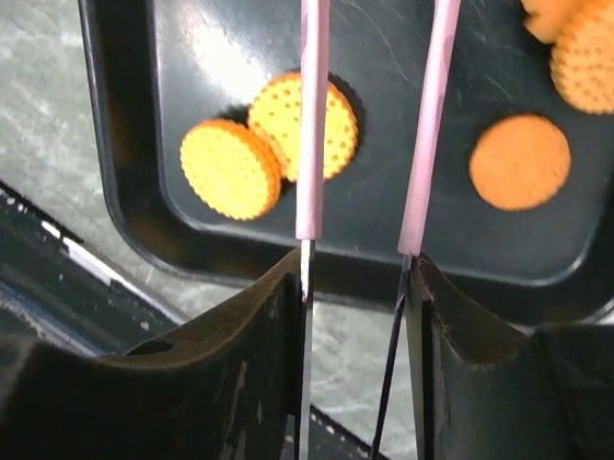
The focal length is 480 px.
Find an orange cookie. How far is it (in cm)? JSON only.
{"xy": [519, 159], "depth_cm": 20.4}
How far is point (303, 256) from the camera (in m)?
0.131
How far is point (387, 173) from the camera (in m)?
0.222
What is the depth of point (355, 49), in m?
0.199
